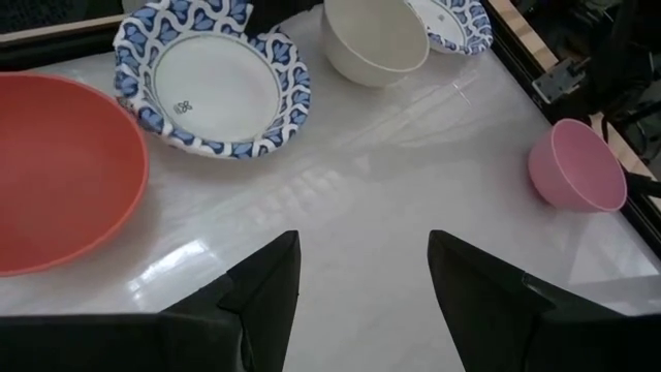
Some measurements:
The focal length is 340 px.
**Question:** The round red bowl seen at 74,163 would vanish from the frame earliest under a pan in which direction, left or right?
**Answer:** Right.

**Question:** Was the camera aimed too far right to have the round red bowl seen at 74,163 centred?
**Answer:** Yes.

